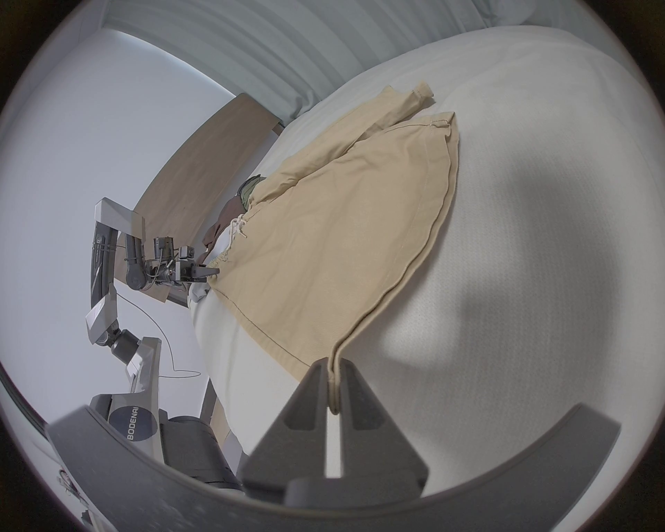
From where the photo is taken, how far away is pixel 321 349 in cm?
12.3

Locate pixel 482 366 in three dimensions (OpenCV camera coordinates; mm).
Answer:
(74, 49, 65)

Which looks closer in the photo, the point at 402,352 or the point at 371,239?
the point at 402,352

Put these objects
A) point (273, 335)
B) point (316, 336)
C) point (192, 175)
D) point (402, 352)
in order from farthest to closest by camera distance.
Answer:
point (192, 175), point (273, 335), point (316, 336), point (402, 352)

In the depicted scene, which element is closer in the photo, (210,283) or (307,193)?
(307,193)

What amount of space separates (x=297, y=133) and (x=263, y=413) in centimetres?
91.6

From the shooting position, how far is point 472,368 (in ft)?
0.222

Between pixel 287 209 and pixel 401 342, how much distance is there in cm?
24.0

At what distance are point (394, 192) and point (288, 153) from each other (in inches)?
22.93

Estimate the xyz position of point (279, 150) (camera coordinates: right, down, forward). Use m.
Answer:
(-0.244, -0.551, 0.741)

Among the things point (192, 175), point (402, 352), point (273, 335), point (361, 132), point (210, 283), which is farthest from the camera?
point (192, 175)

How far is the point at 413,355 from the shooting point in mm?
91

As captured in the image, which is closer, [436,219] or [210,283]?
[436,219]

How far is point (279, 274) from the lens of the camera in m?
0.202

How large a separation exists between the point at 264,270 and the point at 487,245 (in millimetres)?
232

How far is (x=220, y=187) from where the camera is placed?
3.075 feet

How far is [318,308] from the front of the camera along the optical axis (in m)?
0.141

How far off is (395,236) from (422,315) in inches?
2.18

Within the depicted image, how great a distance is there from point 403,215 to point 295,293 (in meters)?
0.116

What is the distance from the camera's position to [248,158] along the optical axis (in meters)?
1.039

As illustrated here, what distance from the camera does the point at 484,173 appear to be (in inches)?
3.78

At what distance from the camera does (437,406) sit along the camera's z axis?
0.070m

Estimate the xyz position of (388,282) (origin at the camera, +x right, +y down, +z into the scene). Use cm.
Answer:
(3.5, 0.9, 10.7)
